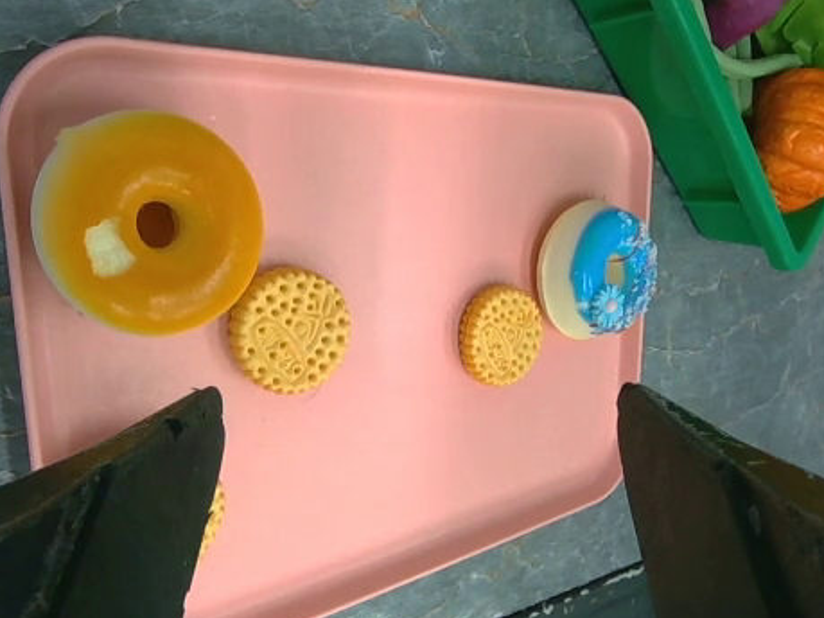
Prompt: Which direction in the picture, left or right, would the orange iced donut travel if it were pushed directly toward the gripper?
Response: Right

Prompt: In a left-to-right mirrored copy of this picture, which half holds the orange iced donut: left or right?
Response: Right

